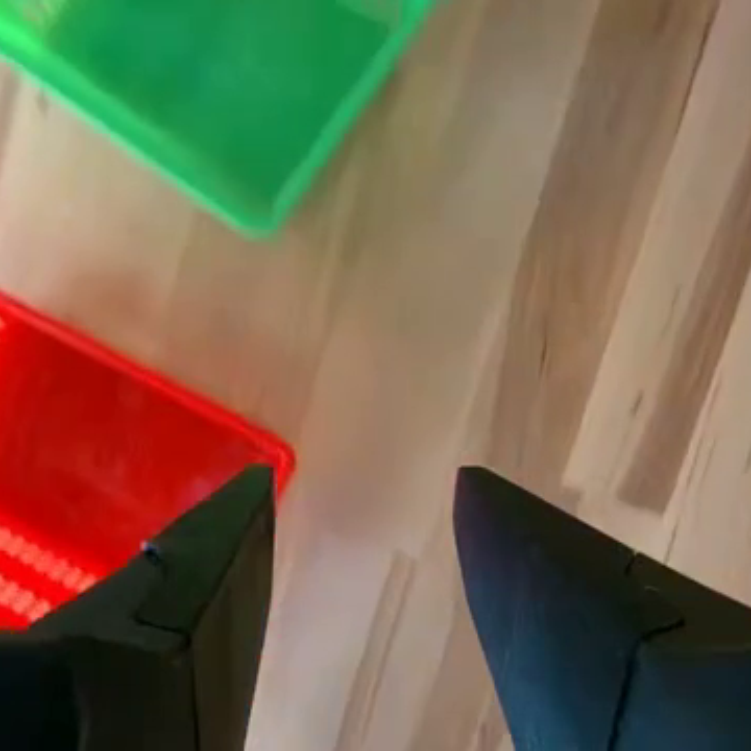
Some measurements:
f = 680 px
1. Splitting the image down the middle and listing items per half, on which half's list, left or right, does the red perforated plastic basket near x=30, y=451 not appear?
Right.
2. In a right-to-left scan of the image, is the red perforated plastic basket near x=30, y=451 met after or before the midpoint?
After.
